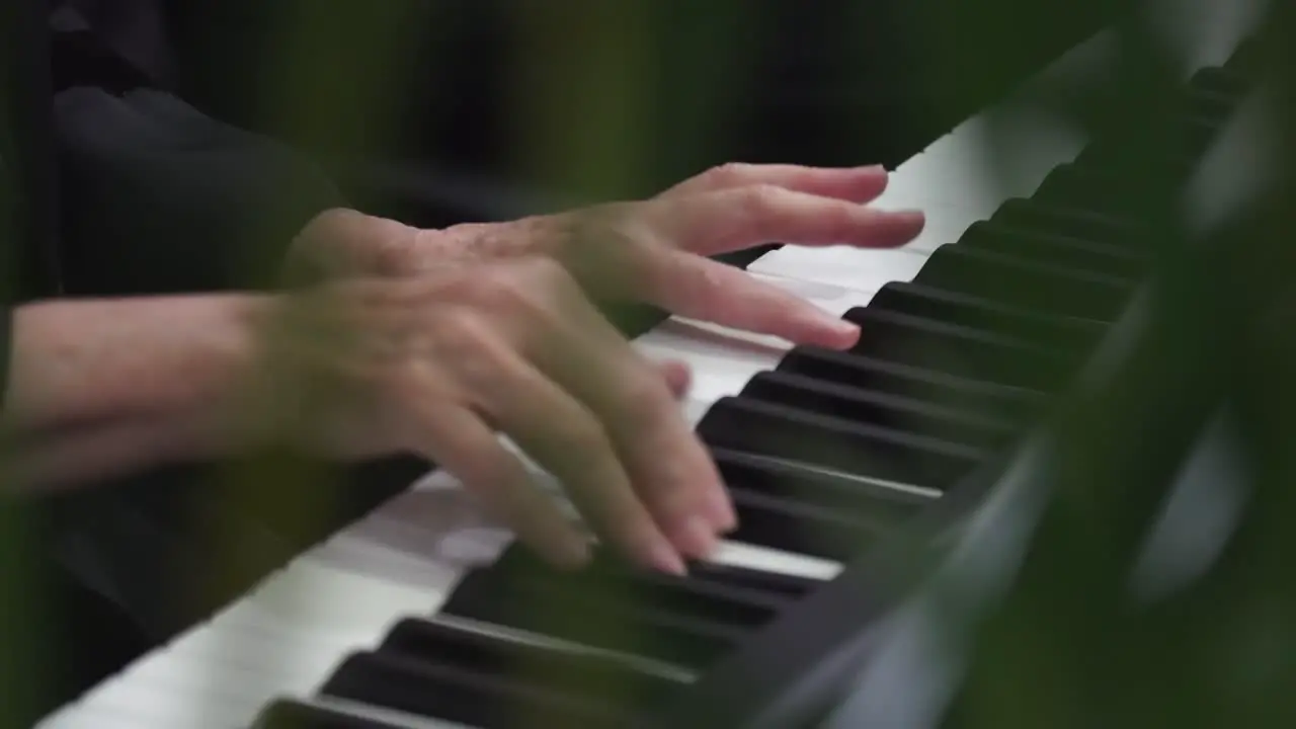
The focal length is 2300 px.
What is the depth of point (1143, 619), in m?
0.41
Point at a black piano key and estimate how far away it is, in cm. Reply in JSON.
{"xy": [614, 609], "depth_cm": 64.4}
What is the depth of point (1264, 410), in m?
0.41
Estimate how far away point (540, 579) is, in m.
0.64
